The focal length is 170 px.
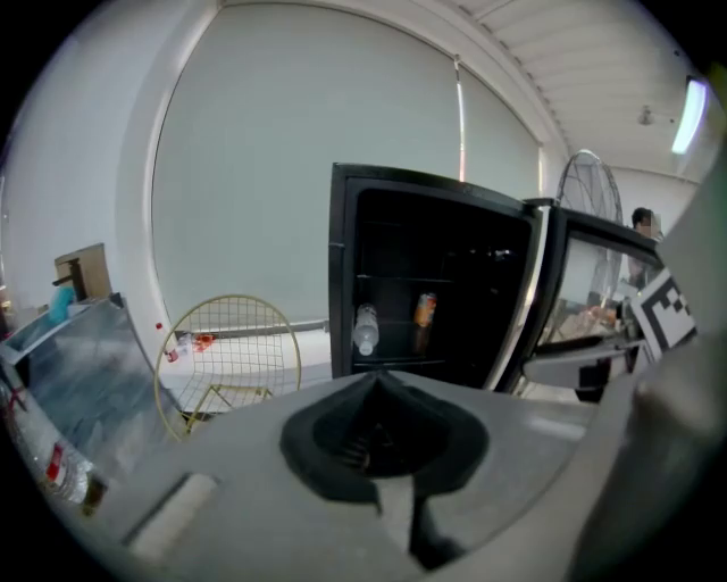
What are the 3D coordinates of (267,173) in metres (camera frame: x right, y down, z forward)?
(-0.445, -0.492, 0.582)

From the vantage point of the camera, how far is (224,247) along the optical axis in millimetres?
621

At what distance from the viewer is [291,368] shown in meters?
0.71

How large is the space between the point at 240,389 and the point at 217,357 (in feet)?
0.66

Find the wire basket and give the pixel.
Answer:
(232, 351)

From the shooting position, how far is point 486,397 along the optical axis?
0.06m

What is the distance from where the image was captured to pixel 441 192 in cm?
20.8

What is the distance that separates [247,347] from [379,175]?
0.98 metres

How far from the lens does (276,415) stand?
0.06m

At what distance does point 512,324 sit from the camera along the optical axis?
0.27 meters

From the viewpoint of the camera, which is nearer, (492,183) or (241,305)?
(241,305)

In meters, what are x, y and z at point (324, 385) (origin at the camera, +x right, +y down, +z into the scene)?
(-0.026, 0.054, 0.085)

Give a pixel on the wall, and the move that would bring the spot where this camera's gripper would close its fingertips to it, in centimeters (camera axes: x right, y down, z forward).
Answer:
[284, 169], offset (-38.3, -56.4, 49.3)

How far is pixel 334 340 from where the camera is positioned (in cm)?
22.2

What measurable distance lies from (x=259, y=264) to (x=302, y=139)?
59.8 cm

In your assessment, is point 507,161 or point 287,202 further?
point 507,161

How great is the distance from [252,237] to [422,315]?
0.77 meters

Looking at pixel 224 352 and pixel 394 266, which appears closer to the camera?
pixel 394 266

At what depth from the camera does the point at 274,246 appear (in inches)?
27.80
